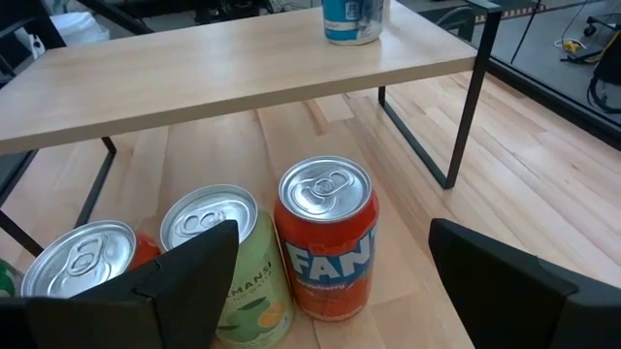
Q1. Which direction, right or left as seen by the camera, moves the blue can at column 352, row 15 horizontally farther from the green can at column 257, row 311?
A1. Right.

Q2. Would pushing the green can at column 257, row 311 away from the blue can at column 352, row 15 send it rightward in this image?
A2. No.

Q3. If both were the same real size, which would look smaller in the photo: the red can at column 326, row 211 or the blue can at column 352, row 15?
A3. The blue can.

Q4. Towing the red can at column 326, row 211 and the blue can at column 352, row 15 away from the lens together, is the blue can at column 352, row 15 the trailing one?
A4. No.

